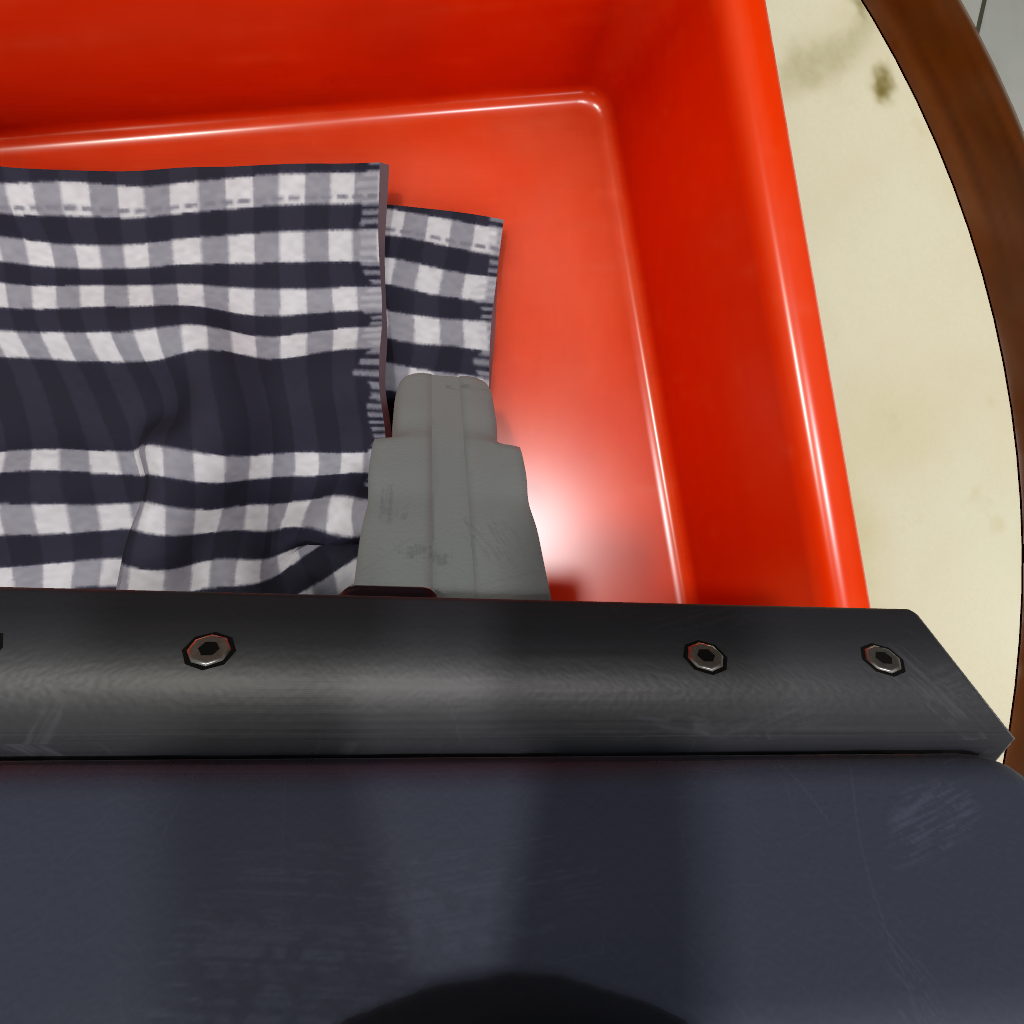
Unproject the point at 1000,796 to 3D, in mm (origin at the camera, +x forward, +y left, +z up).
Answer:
(65, -45, -26)

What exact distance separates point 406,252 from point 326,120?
41 millimetres

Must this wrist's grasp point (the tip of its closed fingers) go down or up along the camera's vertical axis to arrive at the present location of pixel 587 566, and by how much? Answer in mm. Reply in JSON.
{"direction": "down", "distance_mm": 37}

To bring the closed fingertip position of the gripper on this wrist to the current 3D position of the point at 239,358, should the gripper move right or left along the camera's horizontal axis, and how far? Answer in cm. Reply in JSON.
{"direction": "left", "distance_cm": 4.8}

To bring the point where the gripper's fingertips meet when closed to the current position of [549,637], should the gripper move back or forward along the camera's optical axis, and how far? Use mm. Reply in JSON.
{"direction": "back", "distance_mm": 86}

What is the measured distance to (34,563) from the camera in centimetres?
16.3

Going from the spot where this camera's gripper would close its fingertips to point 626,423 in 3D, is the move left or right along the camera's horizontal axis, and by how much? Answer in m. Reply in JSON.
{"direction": "right", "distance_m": 0.047}

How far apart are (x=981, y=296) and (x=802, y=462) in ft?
0.368

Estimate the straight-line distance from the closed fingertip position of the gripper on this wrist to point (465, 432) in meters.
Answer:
0.028

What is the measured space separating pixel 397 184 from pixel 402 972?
18.2cm

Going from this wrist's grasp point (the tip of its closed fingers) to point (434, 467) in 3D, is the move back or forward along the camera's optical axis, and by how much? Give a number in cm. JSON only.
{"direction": "back", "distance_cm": 3.7}

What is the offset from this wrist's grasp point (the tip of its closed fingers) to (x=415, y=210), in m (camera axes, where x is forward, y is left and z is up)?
(0.019, 0.009, 0.054)

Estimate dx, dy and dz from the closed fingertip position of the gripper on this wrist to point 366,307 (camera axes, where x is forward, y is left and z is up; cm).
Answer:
(1.2, 2.0, 2.8)

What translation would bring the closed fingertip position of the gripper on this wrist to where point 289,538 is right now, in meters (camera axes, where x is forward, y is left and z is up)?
(0.005, 0.036, -0.028)

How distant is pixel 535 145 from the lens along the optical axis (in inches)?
7.52

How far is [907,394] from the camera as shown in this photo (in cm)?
20.7

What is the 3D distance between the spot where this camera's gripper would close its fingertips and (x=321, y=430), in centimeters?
3.1

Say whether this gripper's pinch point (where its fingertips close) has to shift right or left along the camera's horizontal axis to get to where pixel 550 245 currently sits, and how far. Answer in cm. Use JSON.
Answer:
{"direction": "right", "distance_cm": 2.6}

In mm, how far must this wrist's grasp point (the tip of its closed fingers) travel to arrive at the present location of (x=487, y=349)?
27

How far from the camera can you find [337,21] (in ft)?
0.527
